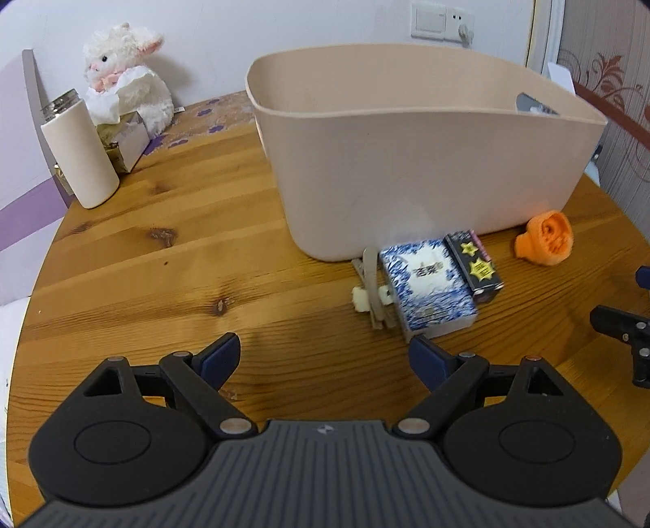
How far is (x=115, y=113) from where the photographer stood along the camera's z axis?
0.32m

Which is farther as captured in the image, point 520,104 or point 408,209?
point 520,104

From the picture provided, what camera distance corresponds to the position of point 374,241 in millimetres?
198

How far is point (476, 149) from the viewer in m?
0.15

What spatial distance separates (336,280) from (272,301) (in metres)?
0.05

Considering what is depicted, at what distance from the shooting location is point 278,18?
1.402ft

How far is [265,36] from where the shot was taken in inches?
17.72

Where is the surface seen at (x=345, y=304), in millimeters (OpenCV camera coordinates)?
(12, 26, 201)

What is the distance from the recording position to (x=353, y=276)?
0.704ft

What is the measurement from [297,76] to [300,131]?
0.20m

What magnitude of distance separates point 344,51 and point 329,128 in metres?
0.21

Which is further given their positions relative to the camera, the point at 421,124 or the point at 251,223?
the point at 251,223

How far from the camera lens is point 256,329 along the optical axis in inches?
7.57

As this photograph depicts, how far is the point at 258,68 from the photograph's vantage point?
229mm

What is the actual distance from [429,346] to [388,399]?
0.06m

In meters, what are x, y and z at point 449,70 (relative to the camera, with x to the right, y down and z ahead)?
(0.149, -0.234, 0.289)

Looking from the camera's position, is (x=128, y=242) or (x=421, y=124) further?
(x=128, y=242)

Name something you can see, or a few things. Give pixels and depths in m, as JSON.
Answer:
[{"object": "round wooden table", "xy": [162, 264], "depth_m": 0.234}, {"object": "blue-white patterned box", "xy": [428, 286], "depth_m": 0.180}, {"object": "cream bottle", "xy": [79, 154], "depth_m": 0.252}, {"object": "tissue box", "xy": [125, 142], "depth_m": 0.334}, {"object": "white plush lamb", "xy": [125, 73], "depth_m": 0.326}, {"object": "beige plastic bin", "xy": [406, 162], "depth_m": 0.148}]
